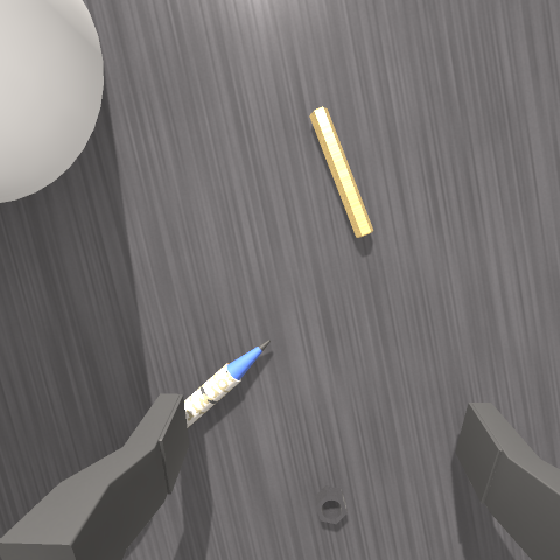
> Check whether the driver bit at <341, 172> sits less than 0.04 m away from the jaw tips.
no
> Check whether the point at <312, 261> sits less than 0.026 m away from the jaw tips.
no
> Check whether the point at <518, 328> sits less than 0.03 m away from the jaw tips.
no
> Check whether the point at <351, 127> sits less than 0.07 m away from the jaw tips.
no
